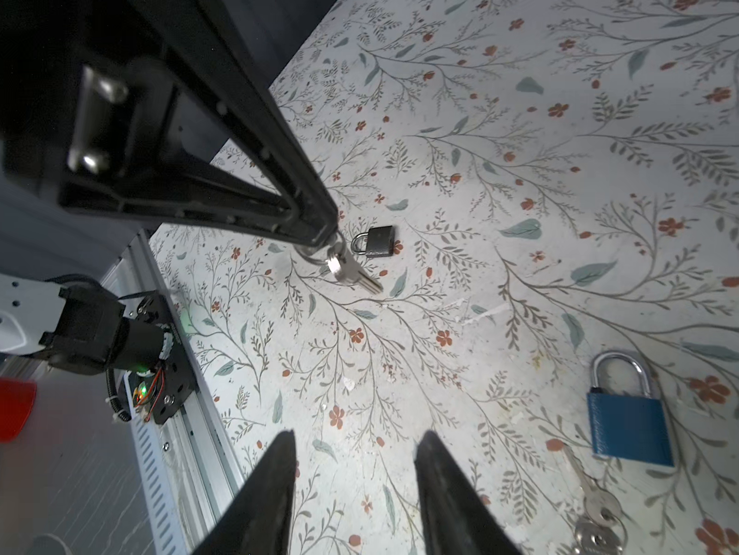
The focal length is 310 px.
Looking through the camera, the spot at <575, 198> is about 10.7 in away.
The direct distance between the spot at <8, 451> and the shut blue padlock seen at <627, 428> works out to 35.6 in.
The spot at <274, 237> and the spot at <326, 144> sit about 15.1 in from each other.
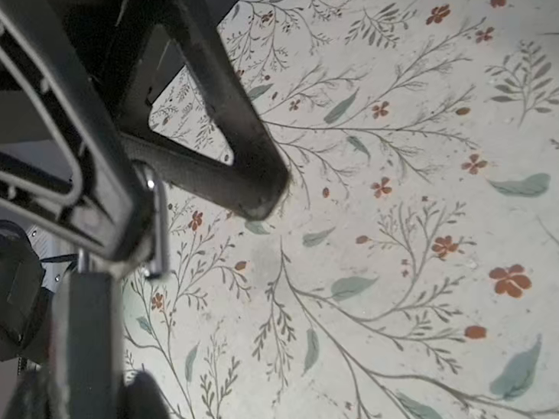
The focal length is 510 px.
Looking through the camera, the spot at <542, 11> is about 14.7 in away.
The direct distance between the spot at <79, 355> and the spot at <258, 365> works out to 12.3 in.
The spot at <339, 127> and the spot at <194, 349> sit about 7.7 in from each other.
